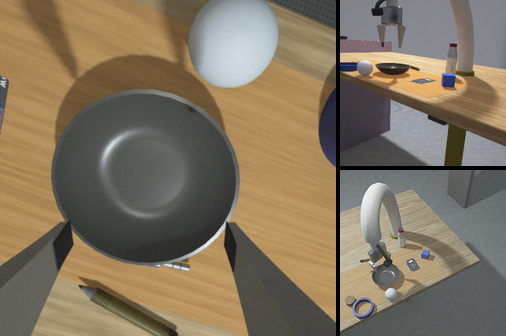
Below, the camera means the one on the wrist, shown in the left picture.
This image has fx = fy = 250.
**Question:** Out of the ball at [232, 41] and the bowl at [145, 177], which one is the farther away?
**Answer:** The bowl

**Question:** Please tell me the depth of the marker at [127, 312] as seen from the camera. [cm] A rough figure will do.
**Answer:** 26 cm

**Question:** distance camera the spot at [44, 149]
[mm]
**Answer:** 221 mm

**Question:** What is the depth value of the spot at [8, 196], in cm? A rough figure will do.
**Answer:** 24 cm

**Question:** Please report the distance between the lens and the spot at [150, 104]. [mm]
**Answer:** 187 mm

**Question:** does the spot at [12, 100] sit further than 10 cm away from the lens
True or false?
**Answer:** True

